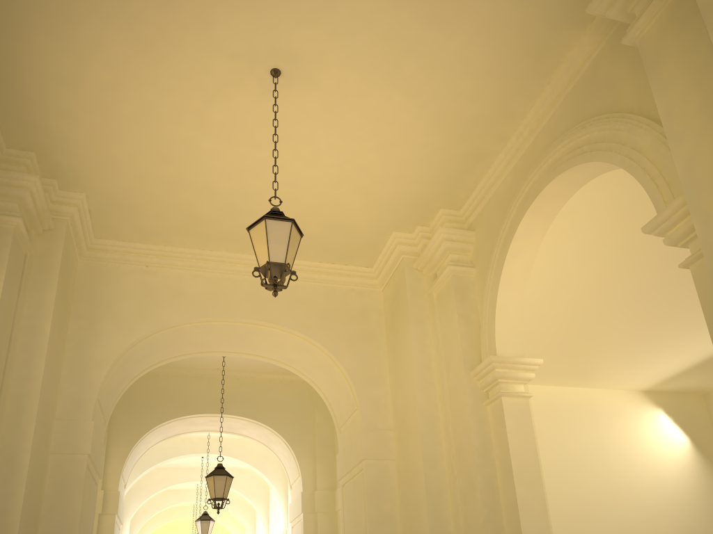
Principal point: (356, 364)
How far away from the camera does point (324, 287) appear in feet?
31.0

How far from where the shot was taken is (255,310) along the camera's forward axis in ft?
29.5

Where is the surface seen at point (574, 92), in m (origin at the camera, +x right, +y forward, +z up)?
(2.19, 6.13, 2.73)

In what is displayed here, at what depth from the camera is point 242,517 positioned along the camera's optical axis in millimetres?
24689

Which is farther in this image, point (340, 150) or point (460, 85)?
point (340, 150)

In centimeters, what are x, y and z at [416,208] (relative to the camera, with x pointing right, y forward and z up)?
(80, 823, 211)

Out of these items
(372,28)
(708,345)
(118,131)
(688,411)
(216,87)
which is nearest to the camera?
(372,28)

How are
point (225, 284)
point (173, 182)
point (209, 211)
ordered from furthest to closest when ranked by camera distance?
1. point (225, 284)
2. point (209, 211)
3. point (173, 182)

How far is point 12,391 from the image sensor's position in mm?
6682

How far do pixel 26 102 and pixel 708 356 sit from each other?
14.1m

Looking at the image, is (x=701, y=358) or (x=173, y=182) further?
(x=701, y=358)

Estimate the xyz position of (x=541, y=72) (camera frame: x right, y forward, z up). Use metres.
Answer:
(1.89, 6.24, 2.99)

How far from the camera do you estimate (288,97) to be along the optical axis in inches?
251

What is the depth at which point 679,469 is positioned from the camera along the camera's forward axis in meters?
15.5

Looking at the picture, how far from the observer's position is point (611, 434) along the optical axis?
15.4 metres

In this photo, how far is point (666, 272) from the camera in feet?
34.1

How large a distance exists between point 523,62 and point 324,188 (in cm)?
276

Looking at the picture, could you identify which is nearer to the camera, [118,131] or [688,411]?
[118,131]

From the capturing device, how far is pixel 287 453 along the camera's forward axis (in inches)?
528

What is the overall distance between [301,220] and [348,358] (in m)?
2.12

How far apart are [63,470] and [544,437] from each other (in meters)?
11.0

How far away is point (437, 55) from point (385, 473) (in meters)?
5.25

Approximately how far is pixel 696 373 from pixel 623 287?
5868mm
